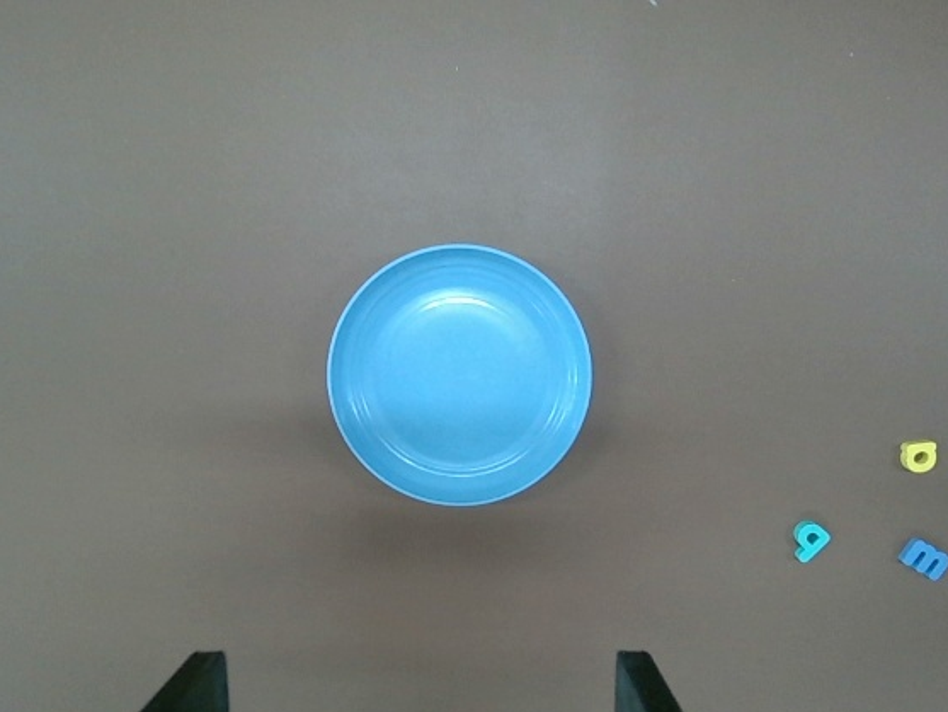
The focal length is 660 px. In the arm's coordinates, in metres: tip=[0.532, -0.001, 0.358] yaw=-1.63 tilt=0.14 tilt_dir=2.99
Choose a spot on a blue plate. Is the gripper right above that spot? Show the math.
Blue plate: at (460, 377)
Where the gripper would land: (456, 392)
Error right in the picture ≈ 0.002 m
Error up in the picture ≈ 0.012 m
Picture right, in the arm's axes = (cos(yaw), sin(yaw)) = (cos(-1.63), sin(-1.63)) = (-0.059, -0.998)
Picture up, in the arm's axes = (-sin(yaw), cos(yaw)) = (0.998, -0.059)
Move = error right × picture right + error up × picture up = 0.002 × (-0.059, -0.998) + 0.012 × (0.998, -0.059) = (0.012, -0.003) m
Goal = tip + move = (0.532, -0.001) + (0.012, -0.003) = (0.544, -0.004) m
Distance to move = √(0.012² + (-0.003)²) = 0.012 m
Lined up (within 0.02 m)? 0.012 < 0.02, so yes
